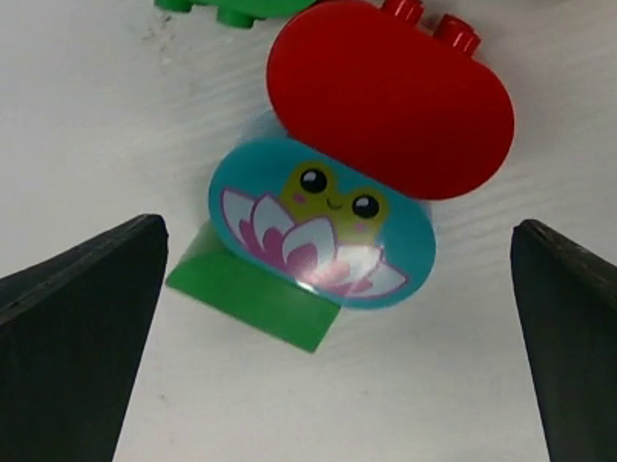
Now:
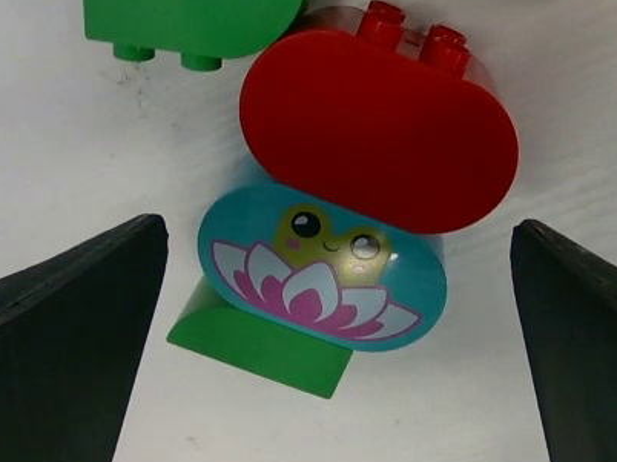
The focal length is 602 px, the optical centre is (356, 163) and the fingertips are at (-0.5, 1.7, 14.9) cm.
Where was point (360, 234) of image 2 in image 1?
[363, 195]
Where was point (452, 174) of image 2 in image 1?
[453, 144]
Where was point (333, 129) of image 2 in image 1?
[351, 93]
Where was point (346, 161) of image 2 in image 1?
[358, 124]
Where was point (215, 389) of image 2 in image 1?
[194, 347]
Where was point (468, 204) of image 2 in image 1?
[465, 174]
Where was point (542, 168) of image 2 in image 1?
[530, 157]
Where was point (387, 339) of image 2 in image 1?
[375, 298]
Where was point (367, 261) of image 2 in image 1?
[366, 221]
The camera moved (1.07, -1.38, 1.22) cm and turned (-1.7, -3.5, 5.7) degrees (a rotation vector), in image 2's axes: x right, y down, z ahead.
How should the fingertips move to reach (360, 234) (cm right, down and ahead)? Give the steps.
Same point in image 1: (363, 195)
Lens distortion: small
Without the rotation = (363, 195) rotated by (1.7, 3.5, -5.7) degrees = (402, 175)
Disparity in y = 175 - 234 = -59 px
Pixels from centre = 175 - 163 = 12 px
Depth = (focal length · move down - pixels from centre · move ahead) / disparity = (602 · (-1.38) - 12 · 1.22) / (-59) = (-830.76 - 14.64) / (-59) = -845.4 / (-59) = 14.3 cm
Right of the camera = (x - centre x) · depth / focal length = (360 - 356) · 14.3 / 602 = 0.1 cm
Down from the camera = (y - centre y) · depth / focal length = (234 - 163) · 14.3 / 602 = 1.7 cm
Offset = (right, down, depth) - fingertips = (0.1, 1.7, 14.3) - (-0.5, 1.7, 14.9) = (0.6, 0.0, -0.6) cm
Would the fingertips close on that exact spot? yes
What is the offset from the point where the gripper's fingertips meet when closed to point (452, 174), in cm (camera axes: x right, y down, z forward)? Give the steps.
Same point in image 1: (453, 144)
Lens distortion: small
Without the rotation = (453, 144) rotated by (1.7, 3.5, -5.7) degrees = (488, 114)
Disparity in y = 114 - 174 = -60 px
Pixels from centre = 114 - 163 = -49 px
Depth = (focal length · move down - pixels from centre · move ahead) / disparity = (602 · (-1.38) - (-49) · 1.22) / (-60) = (-830.76 - (-59.78)) / (-60) = -770.98 / (-60) = 12.8 cm
Right of the camera = (x - centre x) · depth / focal length = (452 - 356) · 12.8 / 602 = 2.0 cm
Down from the camera = (y - centre y) · depth / focal length = (174 - 163) · 12.8 / 602 = 0.2 cm
Offset = (right, down, depth) - fingertips = (2.0, 0.2, 12.8) - (-0.5, 1.7, 14.9) = (2.5, -1.5, -2.1) cm
Would the fingertips close on that exact spot? no
